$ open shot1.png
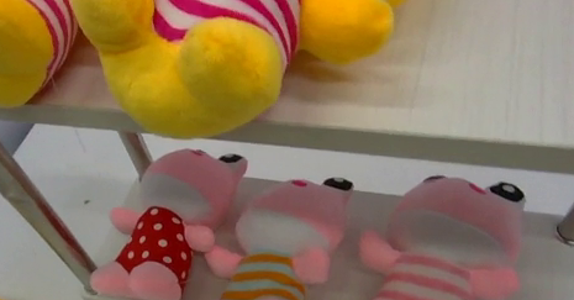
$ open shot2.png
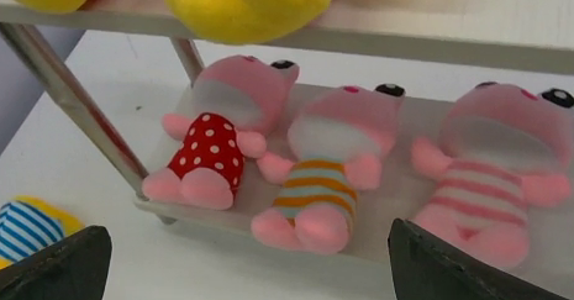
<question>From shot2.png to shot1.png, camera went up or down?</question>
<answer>Up</answer>
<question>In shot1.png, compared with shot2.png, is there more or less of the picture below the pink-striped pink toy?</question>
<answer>Less</answer>
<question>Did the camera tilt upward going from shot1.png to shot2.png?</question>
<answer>No</answer>
